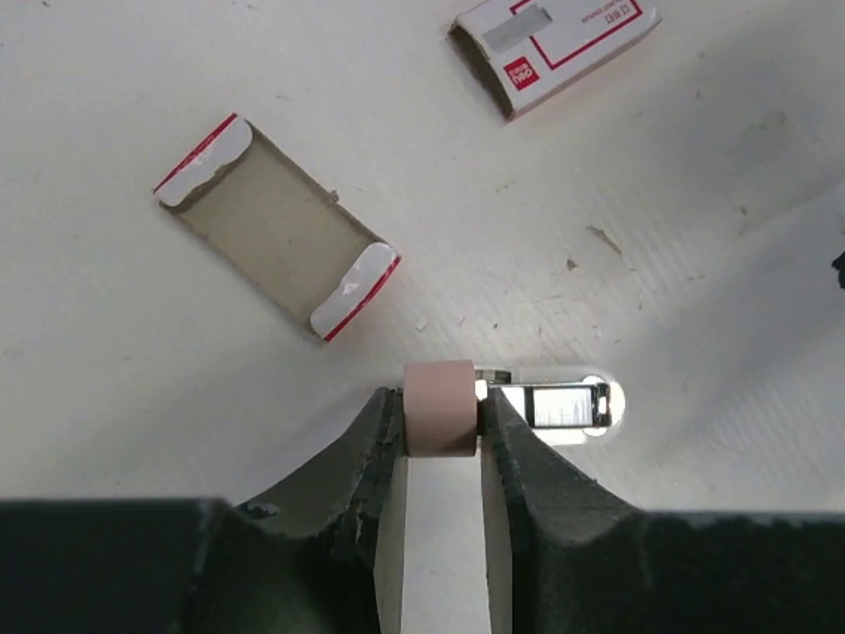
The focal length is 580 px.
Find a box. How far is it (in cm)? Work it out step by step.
Location: (285, 232)
Edges: (192, 152), (368, 302)
Span in the image = sqrt((368 - 192)**2 + (302 - 152)**2) = 231 px
Physical span ~ 7.5 cm
Depth = focal length * physical span / span in the image = 580 * 7.5 / 231 = 18.8 cm
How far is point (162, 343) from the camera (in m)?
0.19
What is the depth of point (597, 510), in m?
0.07
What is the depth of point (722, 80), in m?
0.22
